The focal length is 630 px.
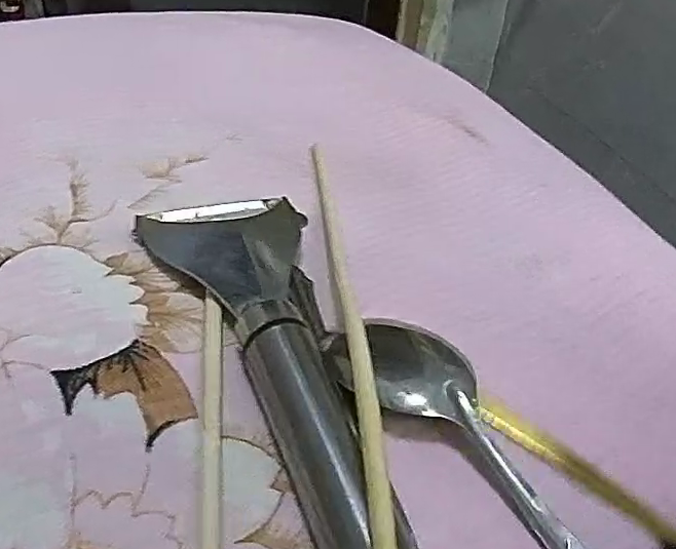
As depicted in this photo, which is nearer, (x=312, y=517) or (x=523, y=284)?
(x=312, y=517)

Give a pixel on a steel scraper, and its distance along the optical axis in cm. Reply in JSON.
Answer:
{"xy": [296, 395], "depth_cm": 14.4}

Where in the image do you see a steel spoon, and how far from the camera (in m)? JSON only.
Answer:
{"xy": [490, 446], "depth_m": 0.149}

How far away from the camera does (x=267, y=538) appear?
12.5 centimetres

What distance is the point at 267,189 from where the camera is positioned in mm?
227

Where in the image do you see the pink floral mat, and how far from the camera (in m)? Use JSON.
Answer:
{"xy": [28, 149], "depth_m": 0.225}

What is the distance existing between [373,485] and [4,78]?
270 mm

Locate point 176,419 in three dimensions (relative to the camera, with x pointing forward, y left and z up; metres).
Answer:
(0.144, 0.038, -0.034)

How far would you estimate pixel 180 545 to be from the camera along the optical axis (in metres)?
0.118

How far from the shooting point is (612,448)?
0.160 meters

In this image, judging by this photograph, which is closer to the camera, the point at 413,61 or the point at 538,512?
the point at 538,512

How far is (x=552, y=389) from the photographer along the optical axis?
17.2 centimetres

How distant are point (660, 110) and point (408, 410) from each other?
727 millimetres

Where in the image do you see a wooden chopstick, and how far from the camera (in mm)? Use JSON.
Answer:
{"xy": [212, 458], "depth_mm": 138}

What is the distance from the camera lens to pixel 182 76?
29.6 centimetres

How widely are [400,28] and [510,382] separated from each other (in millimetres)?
879

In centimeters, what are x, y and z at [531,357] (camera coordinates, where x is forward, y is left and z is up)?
(18.1, -5.8, -2.2)

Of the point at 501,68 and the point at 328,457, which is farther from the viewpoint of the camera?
the point at 501,68

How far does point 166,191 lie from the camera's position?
0.707 feet

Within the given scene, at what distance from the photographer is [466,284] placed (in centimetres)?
20.2

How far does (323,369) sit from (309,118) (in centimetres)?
15.6
